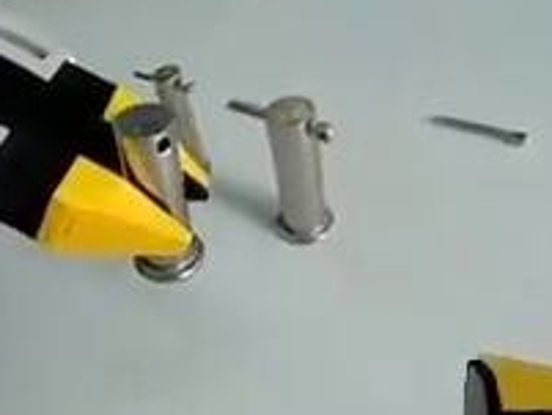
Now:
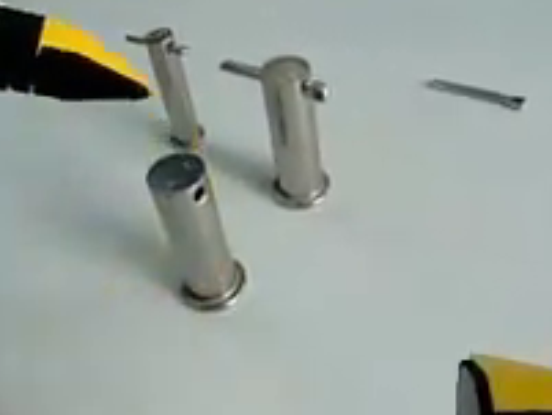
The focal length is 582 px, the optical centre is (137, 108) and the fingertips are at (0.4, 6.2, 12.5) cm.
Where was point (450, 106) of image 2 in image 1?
[452, 142]
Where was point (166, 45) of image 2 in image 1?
[173, 82]
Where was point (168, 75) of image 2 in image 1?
[174, 111]
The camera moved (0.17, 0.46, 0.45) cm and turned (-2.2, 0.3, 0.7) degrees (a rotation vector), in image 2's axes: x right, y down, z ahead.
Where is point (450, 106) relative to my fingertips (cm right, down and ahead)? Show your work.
Match in image 1: (452, 142)
Lens distortion: large, but it has little effect on this depth
Without the rotation = (452, 142) rotated by (2.2, -0.3, -0.7) degrees = (448, 116)
Shift in y = 116 − 106 = 10 px
Pixels from centre = 116 − 108 = 8 px
Depth = (focal length × move down − pixels from centre × move ahead) ÷ shift = (582 × 0.46 − 8 × 0.45) ÷ 10 = (267.72 − 3.6) ÷ 10 = 264.12 ÷ 10 = 26.4 cm
Right of the camera ≈ 15.8 cm
Down from the camera ≈ -0.1 cm
Offset = (right, down, depth) − fingertips = (15.8, -0.1, 26.4) − (0.4, 6.2, 12.5) = (15.4, -6.3, 13.9) cm
Between the fingers? no
